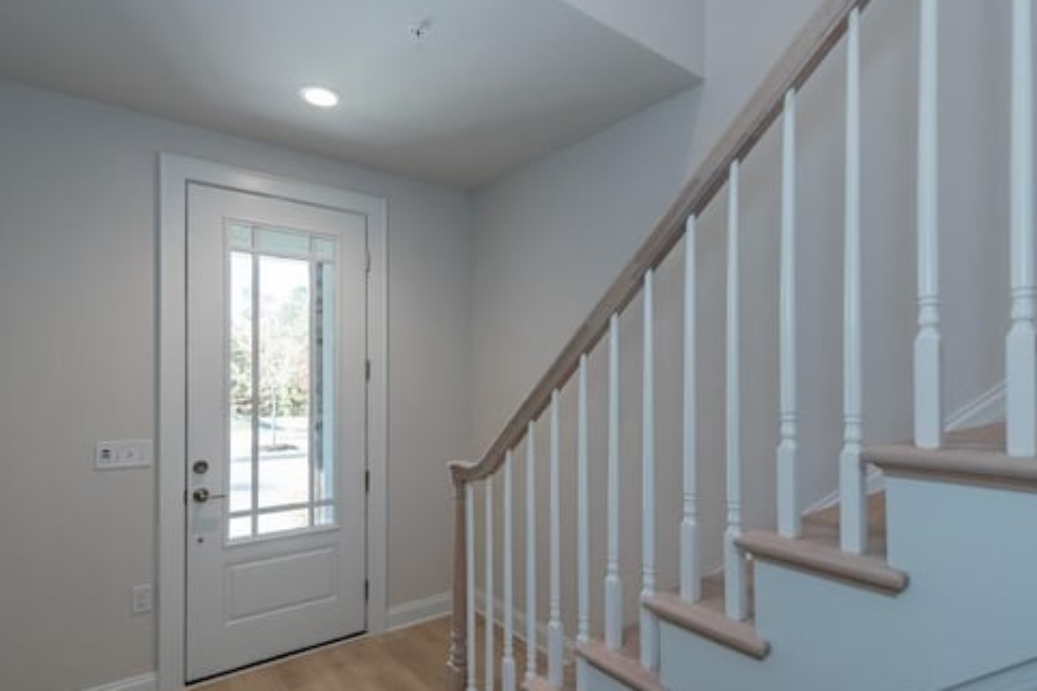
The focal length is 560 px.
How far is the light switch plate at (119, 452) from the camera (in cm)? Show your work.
Endpoints: (93, 457), (152, 453)
True size ≈ 24.4 cm
Size in the image = √((152 − 93)² + (457 − 453)²) = 59 px
Distance = focal length × true size ÷ size in the image = 560 × 24.4 ÷ 59 = 231.6 cm
